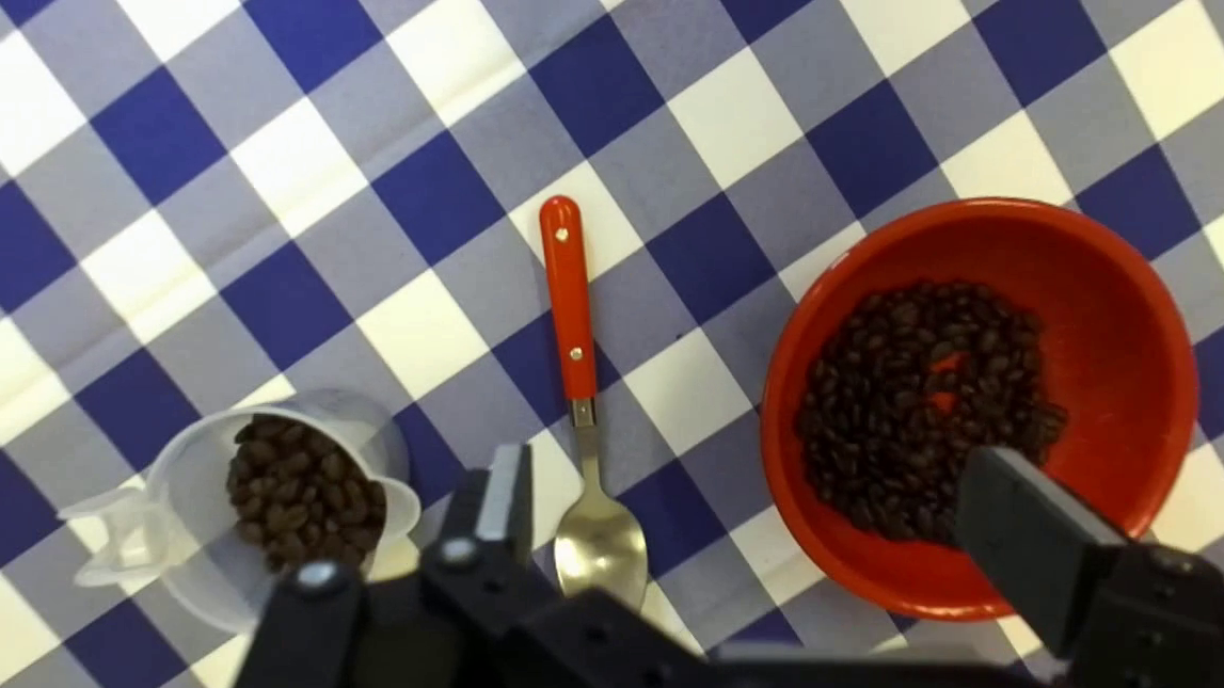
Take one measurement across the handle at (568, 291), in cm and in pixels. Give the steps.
Actual size ≈ 8.6 cm
Edge pixels: (557, 197), (582, 398)
Size in pixels = sqrt((582 - 557)^2 + (398 - 197)^2) = 203 px
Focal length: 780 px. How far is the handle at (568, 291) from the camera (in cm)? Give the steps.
Depth = focal length * actual size / size in pixels = 780 * 8.6 / 203 = 33.0 cm
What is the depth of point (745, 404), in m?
0.354
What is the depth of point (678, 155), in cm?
33.4
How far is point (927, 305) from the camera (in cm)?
34.2
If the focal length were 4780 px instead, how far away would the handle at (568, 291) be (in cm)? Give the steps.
Depth = focal length * actual size / size in pixels = 4780 * 8.6 / 203 = 202.5 cm
